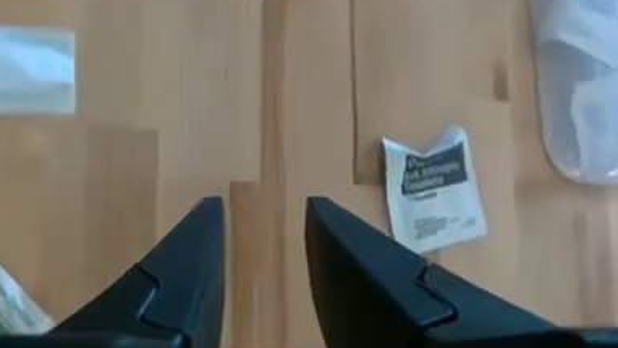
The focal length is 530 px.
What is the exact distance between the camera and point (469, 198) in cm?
26.3

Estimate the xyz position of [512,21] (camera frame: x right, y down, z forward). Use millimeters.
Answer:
(103, -79, 285)

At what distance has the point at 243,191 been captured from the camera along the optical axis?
0.723 feet

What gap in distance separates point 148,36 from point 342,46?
0.291ft

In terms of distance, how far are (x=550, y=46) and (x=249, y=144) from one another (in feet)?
0.543

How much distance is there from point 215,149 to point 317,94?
0.054 meters

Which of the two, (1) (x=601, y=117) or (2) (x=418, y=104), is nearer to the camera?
(2) (x=418, y=104)

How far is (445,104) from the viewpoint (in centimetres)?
26.4

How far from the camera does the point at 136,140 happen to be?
20.4 cm

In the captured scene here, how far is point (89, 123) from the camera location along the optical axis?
0.646ft

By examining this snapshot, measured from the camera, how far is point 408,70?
258mm

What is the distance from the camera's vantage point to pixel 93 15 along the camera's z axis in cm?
20.0

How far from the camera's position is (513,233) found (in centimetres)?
27.3

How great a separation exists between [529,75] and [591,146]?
0.045m

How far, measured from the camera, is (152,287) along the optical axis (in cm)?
6.7

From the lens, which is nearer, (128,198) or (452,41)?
(128,198)

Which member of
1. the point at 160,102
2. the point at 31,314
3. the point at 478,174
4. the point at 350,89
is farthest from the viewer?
the point at 478,174

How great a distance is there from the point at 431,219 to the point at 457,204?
16 mm

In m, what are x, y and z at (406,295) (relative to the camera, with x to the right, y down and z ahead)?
(0.012, 0.015, 0.071)

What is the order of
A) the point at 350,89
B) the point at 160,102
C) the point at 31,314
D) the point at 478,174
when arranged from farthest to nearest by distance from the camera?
the point at 478,174 → the point at 350,89 → the point at 160,102 → the point at 31,314

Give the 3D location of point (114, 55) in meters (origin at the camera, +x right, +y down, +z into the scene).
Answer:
(-0.079, -0.048, 0.202)

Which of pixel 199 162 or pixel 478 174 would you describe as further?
pixel 478 174

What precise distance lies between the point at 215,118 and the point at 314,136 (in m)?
0.045
